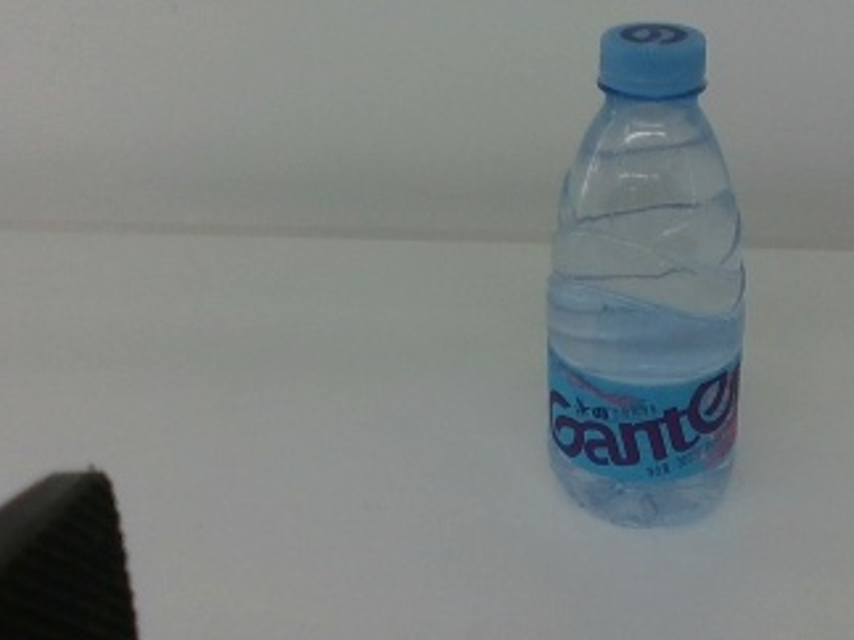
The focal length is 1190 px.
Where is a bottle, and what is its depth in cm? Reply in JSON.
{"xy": [649, 273], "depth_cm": 34.8}
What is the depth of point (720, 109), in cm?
62.1
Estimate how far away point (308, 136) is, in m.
0.65
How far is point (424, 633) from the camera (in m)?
0.36
